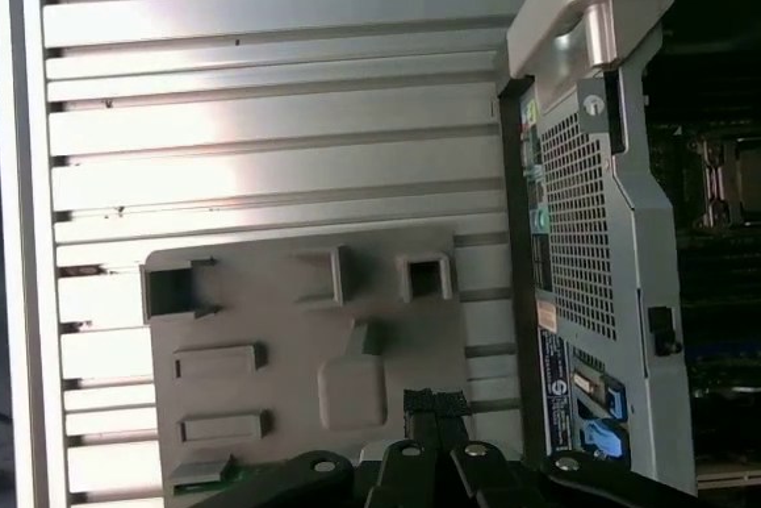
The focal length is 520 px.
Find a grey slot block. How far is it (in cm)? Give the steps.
Location: (233, 359)
Endpoints: (174, 366), (262, 358)
Size in the image = √((262 - 174)² + (366 - 358)²) = 88 px
True size ≈ 5.9 cm
Distance from the camera = focal length · true size / size in the image = 520 · 5.9 / 88 = 34.9 cm
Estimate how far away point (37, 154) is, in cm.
37.1
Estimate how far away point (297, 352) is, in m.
0.363
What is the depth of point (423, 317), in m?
0.367
